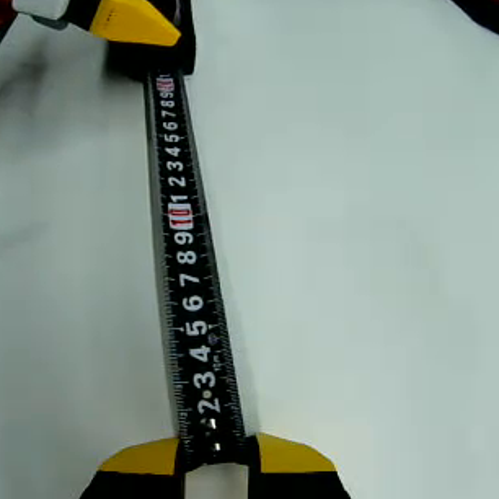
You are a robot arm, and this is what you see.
i need the depth for the black tape measure Answer: 4.6 inches
Give me the width of the black tape measure, please. Answer: 0.8 inches
